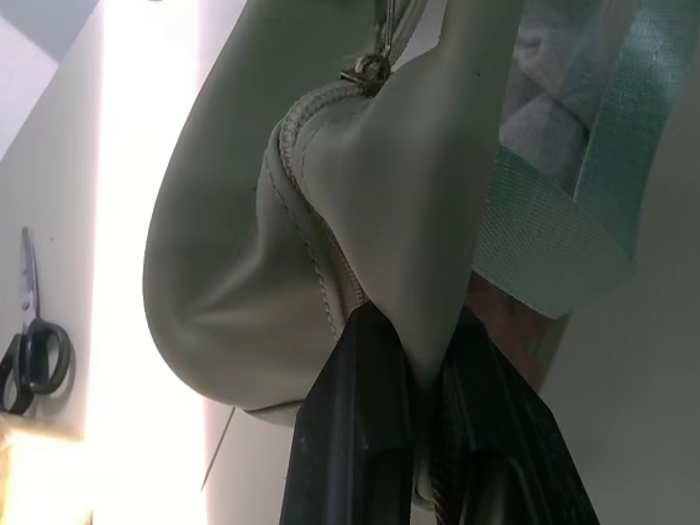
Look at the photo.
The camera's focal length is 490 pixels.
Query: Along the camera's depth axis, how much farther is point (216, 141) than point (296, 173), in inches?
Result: 0.9in
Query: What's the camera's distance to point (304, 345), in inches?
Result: 4.3in
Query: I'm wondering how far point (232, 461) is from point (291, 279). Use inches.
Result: 7.2in
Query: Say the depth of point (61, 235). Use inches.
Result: 15.3in
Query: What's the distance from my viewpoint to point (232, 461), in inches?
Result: 9.7in
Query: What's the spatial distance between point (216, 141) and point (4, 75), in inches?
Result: 29.3in
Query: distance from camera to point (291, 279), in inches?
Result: 3.8in
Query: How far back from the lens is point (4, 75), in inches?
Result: 26.4in
